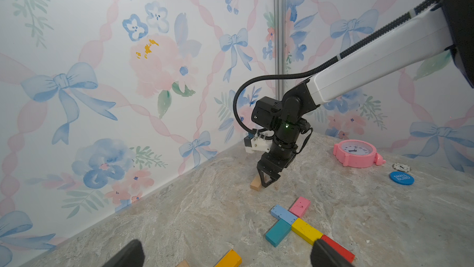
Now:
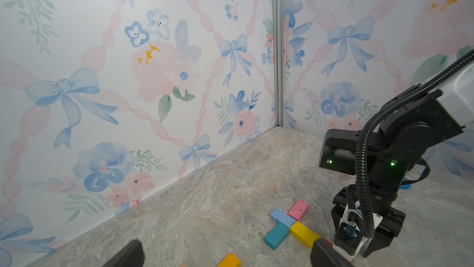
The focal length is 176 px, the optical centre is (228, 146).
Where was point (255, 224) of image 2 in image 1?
[255, 221]
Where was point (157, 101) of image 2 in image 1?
[156, 97]
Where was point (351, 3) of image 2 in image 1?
out of view
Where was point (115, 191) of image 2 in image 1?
[115, 187]
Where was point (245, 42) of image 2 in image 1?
[245, 36]
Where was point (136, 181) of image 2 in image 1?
[136, 178]
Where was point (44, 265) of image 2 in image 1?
[44, 262]
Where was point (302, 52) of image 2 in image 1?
[304, 46]
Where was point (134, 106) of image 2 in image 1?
[133, 102]
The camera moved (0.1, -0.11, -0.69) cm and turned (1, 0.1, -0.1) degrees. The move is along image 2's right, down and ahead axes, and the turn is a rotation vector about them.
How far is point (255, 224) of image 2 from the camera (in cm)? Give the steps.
Same point in image 1: (255, 221)
Lens distortion: small
Without the rotation = (255, 221) rotated by (-1, -0.1, 0.1) degrees = (255, 225)
Parallax in y = 225 − 224 = 1 px, too small to triangulate
Depth ≈ 45.4 cm
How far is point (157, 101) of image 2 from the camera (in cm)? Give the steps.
Same point in image 1: (156, 97)
Lens distortion: small
Without the rotation = (156, 97) rotated by (-1, -0.1, 0.1) degrees = (156, 100)
Parallax in x = 156 − 157 = -1 px, too small to triangulate
Depth ≈ 58.4 cm
